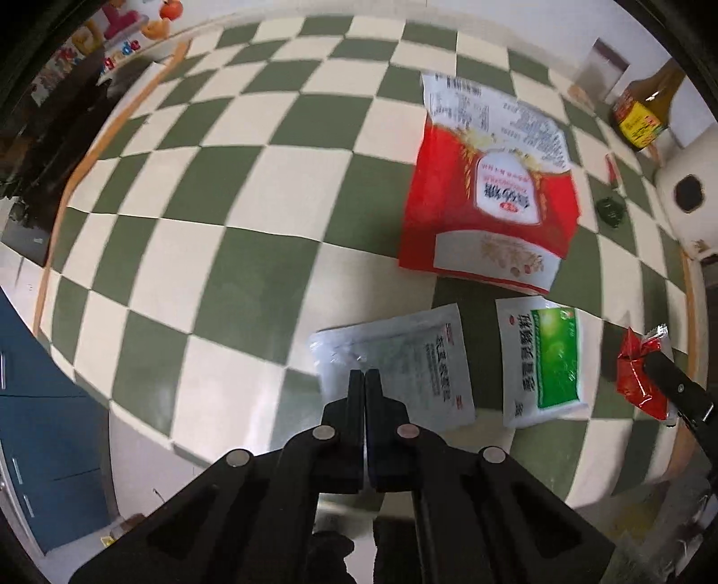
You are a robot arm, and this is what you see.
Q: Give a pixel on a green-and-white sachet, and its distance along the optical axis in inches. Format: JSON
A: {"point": [543, 359], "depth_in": 6.2}
